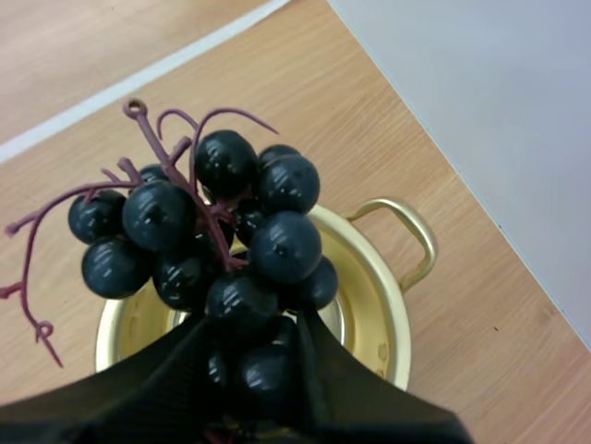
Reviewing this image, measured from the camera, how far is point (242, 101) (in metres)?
0.289

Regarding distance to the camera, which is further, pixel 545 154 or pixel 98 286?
pixel 545 154

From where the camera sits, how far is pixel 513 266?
0.287 metres

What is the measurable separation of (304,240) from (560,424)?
294 mm

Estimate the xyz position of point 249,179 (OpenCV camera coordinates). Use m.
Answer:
(-0.016, -0.015, 0.117)

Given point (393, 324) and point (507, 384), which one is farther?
point (507, 384)

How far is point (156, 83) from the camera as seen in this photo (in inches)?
11.18

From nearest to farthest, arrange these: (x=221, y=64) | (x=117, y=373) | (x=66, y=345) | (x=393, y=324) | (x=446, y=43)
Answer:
(x=117, y=373) → (x=393, y=324) → (x=66, y=345) → (x=221, y=64) → (x=446, y=43)

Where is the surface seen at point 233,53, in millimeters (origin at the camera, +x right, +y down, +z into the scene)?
(-54, -143, 296)

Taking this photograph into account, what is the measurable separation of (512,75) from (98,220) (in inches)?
14.06

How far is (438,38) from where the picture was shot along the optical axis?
12.47 inches

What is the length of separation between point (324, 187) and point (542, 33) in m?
0.260

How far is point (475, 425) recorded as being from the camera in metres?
0.262

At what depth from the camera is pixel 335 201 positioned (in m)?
0.282

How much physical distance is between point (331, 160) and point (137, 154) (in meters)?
0.151

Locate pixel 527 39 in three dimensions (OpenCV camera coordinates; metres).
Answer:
(0.213, -0.173, 0.329)

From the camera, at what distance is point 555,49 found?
330mm

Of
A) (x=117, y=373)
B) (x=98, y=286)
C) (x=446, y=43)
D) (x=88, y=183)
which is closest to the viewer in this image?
(x=117, y=373)

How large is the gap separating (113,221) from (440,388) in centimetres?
25.5

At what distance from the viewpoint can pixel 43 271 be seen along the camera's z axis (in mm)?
249

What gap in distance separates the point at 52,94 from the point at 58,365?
0.200m

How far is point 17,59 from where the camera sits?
27.5 centimetres

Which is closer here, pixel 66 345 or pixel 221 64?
pixel 66 345
